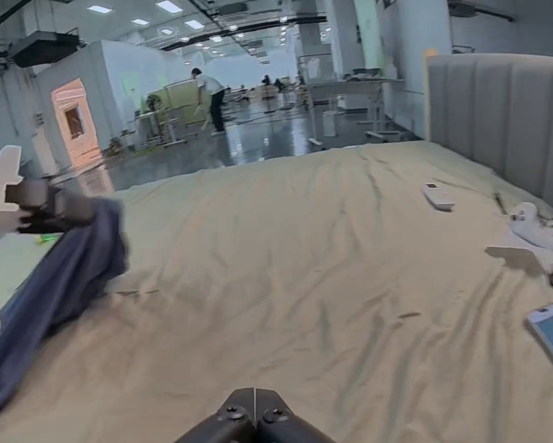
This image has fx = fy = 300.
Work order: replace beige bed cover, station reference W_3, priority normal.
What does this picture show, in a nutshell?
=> It shows a robot's view over a bed with a beige cover, set up inside a large, brightly lit hall where people are working.
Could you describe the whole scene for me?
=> A wide surface covered in wrinkled beige fabric fills the foreground, with a grey padded headboard on the right and a dark cloth held up by a gripper on the left. A white handheld device and a few other small items lie on the right side. Behind it is a large, bright indoor hall with a shiny floor, ceiling lights, tables and a few people.
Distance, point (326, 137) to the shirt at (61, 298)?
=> 3.719m.
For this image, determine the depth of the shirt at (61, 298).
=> 0.373m.
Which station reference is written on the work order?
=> The station reference is W_3.
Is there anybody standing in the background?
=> Yes, there is.
